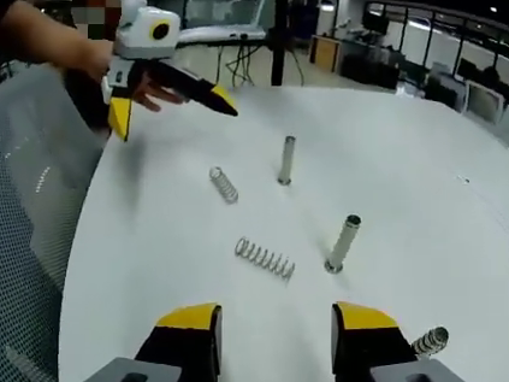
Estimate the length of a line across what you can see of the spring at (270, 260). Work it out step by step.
Actual size: about 5.3 cm
Endpoints: (238, 244), (292, 272)
Size in pixels = sqrt((292 - 238)^2 + (272 - 244)^2) = 61 px
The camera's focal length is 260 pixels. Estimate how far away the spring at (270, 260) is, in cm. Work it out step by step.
Depth = focal length * actual size / size in pixels = 260 * 5.3 / 61 = 22.6 cm
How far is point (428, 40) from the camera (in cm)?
400.6
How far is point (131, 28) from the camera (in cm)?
21.1
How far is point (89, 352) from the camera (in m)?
0.122
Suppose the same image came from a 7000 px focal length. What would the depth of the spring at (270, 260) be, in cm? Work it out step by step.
Depth = focal length * actual size / size in pixels = 7000 * 5.3 / 61 = 608.2 cm
